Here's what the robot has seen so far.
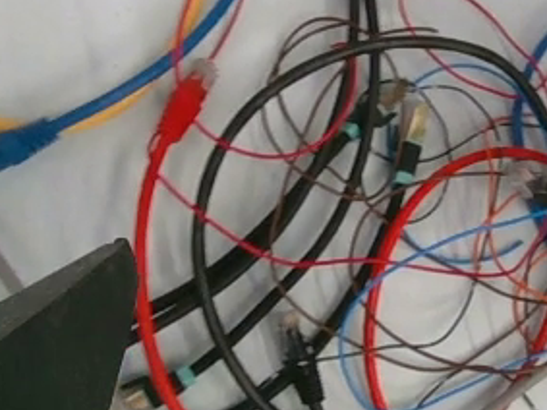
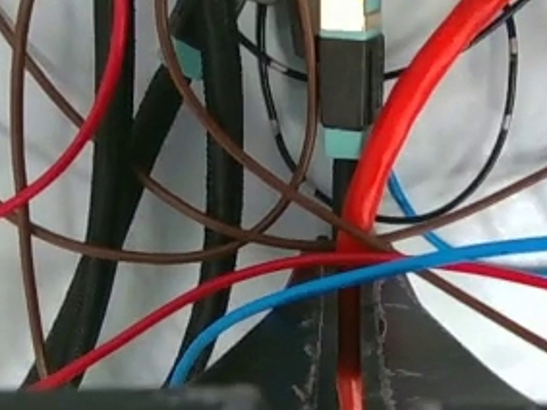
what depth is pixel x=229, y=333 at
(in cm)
15.2 cm

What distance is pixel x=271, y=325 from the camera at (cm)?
10.1 cm

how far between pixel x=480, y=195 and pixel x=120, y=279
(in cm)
7.3 cm

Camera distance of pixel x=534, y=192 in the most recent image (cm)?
14.3 cm

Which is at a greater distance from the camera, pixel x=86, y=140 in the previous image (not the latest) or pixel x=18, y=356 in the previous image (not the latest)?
Pixel x=86, y=140 in the previous image (not the latest)

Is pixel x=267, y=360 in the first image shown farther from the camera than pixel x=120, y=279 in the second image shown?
Yes

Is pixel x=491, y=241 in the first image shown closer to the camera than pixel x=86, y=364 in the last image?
No

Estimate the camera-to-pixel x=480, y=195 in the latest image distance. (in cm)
14.4 cm

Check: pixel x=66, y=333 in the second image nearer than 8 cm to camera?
No

